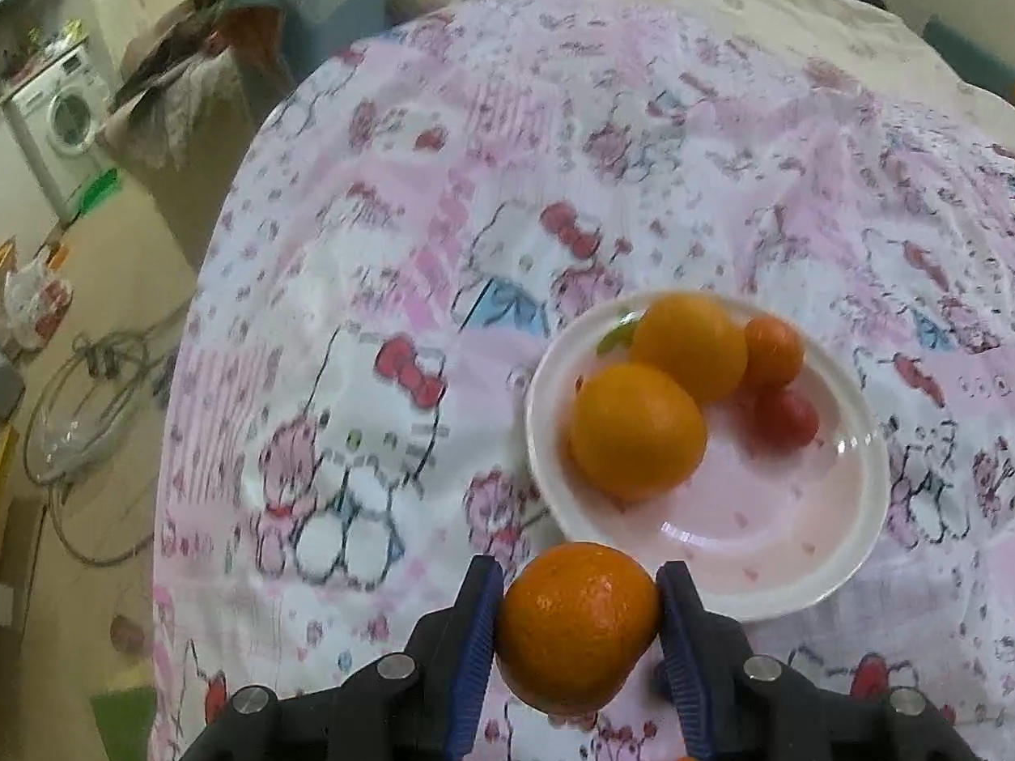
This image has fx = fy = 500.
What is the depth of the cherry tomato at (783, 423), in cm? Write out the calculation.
Actual size ≈ 3.4 cm
Edge pixels: (783, 389), (783, 452)
Size in the image = 452 − 389 = 63 px
Distance = focal length × actual size ÷ size in the image = 500 × 3.4 ÷ 63 = 27.0 cm
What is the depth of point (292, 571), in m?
0.194
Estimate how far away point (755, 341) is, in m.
0.258
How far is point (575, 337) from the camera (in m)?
0.267
